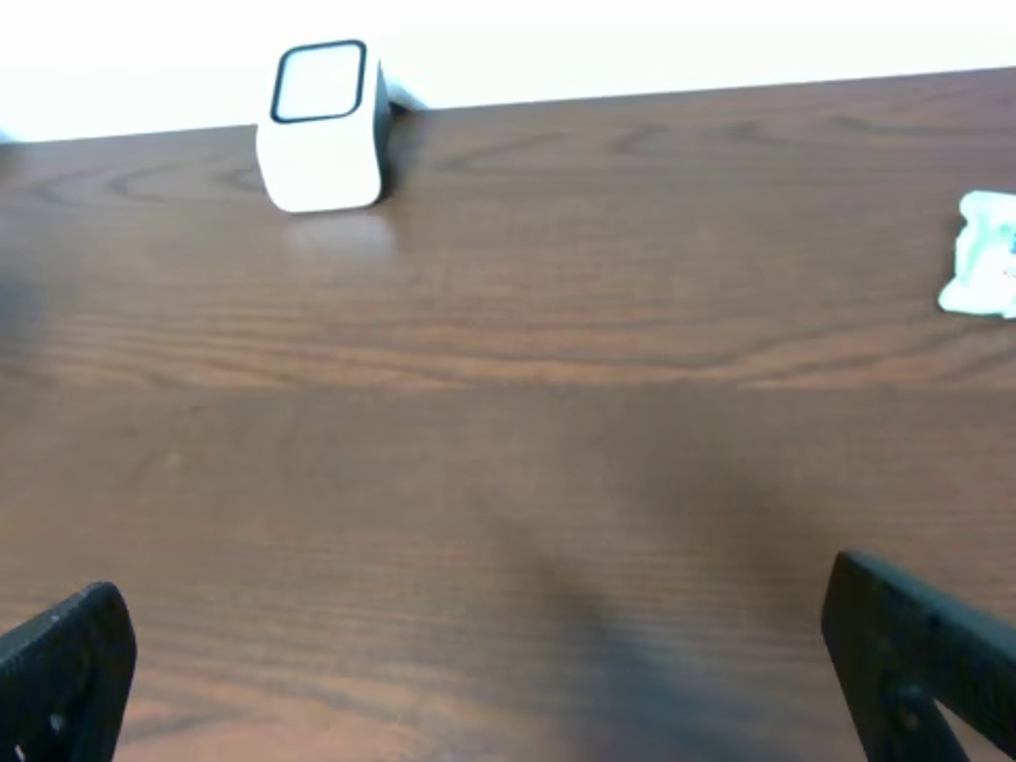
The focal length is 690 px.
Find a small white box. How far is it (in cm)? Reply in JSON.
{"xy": [327, 119], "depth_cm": 48.8}
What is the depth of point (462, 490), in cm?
33.3
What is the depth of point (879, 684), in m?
0.083
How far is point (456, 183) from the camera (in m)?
0.533
